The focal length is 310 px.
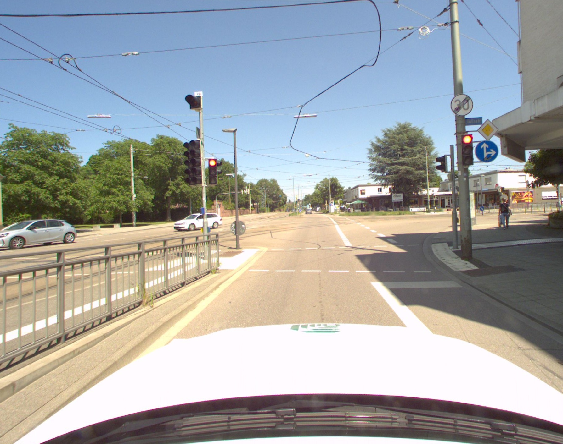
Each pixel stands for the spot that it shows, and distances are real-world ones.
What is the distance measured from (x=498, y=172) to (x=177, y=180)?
55.2m

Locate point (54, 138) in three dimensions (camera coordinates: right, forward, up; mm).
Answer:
(-20391, 29705, 7564)

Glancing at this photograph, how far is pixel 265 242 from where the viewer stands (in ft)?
48.1

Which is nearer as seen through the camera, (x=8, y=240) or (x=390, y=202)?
(x=8, y=240)

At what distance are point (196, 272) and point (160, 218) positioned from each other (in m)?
55.5

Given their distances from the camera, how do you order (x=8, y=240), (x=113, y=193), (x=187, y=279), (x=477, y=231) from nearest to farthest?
1. (x=187, y=279)
2. (x=477, y=231)
3. (x=8, y=240)
4. (x=113, y=193)

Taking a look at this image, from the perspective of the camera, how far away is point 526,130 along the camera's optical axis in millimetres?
7806

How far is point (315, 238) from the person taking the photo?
15.8 metres

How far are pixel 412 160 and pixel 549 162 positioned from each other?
45422 mm

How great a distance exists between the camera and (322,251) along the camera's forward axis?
10823 millimetres

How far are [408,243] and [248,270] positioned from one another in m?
7.22

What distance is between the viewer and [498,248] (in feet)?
28.9

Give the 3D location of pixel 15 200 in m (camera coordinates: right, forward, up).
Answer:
(-20.73, 26.35, 1.72)

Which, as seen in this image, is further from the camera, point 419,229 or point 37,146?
point 37,146

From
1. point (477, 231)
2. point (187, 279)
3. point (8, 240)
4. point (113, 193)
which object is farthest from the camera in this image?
point (113, 193)

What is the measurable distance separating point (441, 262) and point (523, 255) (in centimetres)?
203

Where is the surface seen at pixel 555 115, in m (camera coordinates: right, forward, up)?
(6.47, 6.46, 2.46)

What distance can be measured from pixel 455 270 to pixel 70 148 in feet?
114

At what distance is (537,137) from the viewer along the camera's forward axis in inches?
338

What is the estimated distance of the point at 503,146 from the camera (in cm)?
748

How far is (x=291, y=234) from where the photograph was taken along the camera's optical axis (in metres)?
18.8

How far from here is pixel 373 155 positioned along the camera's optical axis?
63.4 m

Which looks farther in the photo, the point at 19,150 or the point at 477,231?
the point at 19,150
